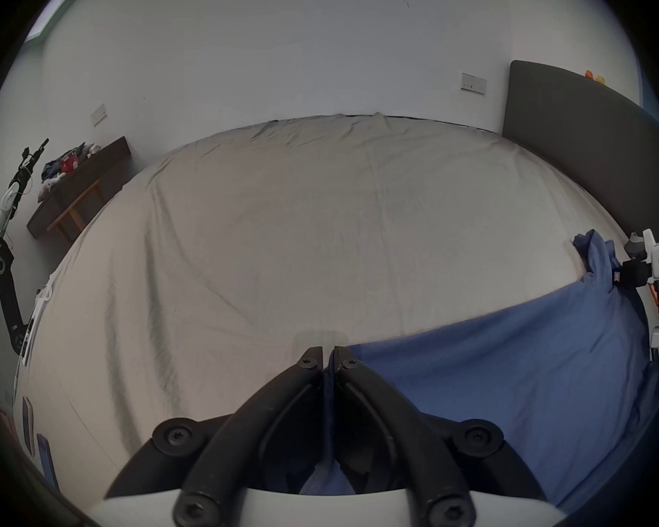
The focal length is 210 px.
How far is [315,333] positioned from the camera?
177 millimetres

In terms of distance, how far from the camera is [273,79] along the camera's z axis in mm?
690

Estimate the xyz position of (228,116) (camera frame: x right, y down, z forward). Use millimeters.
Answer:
(-494, -717, 795)

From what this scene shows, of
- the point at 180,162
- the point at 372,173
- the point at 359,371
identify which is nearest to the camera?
the point at 359,371

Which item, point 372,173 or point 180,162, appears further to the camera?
point 180,162

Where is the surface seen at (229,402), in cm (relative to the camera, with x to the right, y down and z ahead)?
(-7.9, 11.3, 13.4)

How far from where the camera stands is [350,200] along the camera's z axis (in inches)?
12.35

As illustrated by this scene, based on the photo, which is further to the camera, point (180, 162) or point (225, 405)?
point (180, 162)

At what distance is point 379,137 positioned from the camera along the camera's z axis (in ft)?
1.827

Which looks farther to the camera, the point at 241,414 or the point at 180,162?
the point at 180,162

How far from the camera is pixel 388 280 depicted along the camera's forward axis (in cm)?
21.0

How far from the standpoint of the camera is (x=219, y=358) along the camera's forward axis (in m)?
0.160

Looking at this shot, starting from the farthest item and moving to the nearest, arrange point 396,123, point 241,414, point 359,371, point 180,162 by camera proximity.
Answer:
point 396,123 > point 180,162 > point 359,371 > point 241,414

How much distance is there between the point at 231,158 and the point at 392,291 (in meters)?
0.572

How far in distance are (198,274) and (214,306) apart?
61 millimetres

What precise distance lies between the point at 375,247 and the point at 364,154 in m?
0.314

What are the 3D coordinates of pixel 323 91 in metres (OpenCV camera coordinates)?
(-0.023, -0.783, 0.757)

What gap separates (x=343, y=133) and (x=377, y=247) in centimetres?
53.7

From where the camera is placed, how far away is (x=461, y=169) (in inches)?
15.53

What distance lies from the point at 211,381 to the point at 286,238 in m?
0.183

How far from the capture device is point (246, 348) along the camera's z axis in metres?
0.168

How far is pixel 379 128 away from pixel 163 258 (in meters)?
0.745

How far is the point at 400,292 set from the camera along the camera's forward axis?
199 mm
